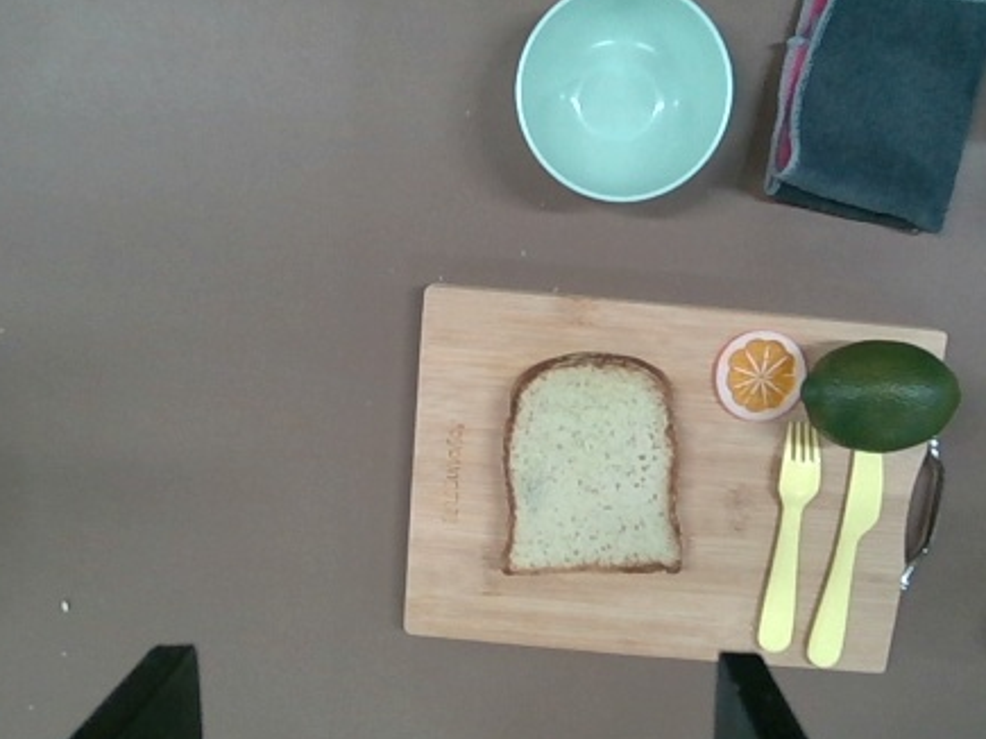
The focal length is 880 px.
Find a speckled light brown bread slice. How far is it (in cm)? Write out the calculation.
Position in the image: (592, 422)
Edges: (592, 354), (592, 570)
Size in the image = 570 - 354 = 216 px
True size ≈ 14.6 cm
Depth = focal length · true size / size in the image = 880 · 14.6 / 216 = 59.5 cm
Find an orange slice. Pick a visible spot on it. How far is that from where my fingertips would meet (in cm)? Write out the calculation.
Where the fingertips would meet: pixel (467, 672), depth ≈ 16.4 cm
Orange slice: pixel (758, 366), depth ≈ 55.2 cm
Ahead = object depth - fingertip depth = 55.2 - 16.4 = 38.8 cm
Right of the fingertips ≈ 15.8 cm
Down from the fingertips ≈ -5.1 cm
Total distance = √(ahead² + right² + down²) = √(38.8² + 15.8² + (-5.1)²) = 42.2 cm
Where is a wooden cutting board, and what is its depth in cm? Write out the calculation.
Position in the image: (486, 336)
Edges: (656, 654), (686, 306)
Size in the image = √((686 - 656)² + (654 - 306)²) = 349 px
True size ≈ 23.9 cm
Depth = focal length · true size / size in the image = 880 · 23.9 / 349 = 60.3 cm
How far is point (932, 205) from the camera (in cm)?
52.6
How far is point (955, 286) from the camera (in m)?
0.557
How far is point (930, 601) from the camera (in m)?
0.597
